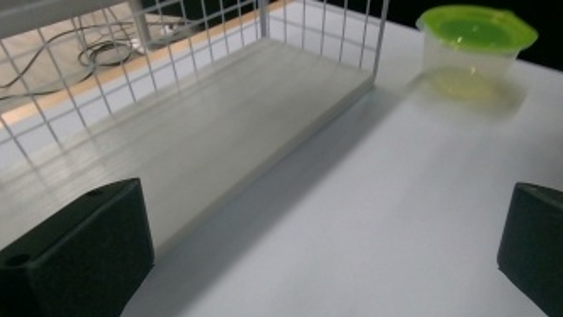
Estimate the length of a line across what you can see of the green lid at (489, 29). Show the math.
True size: about 11.1 cm
Endpoints: (417, 22), (535, 34)
Size in the image = sqrt((535 - 417)^2 + (34 - 22)^2) = 119 px
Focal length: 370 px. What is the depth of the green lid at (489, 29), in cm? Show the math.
Depth = focal length * true size / size in the image = 370 * 11.1 / 119 = 34.5 cm
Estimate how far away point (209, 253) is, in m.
0.243
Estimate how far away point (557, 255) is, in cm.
7.7
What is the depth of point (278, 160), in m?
0.304
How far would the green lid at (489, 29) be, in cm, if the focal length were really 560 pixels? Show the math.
Depth = focal length * true size / size in the image = 560 * 11.1 / 119 = 52.2 cm
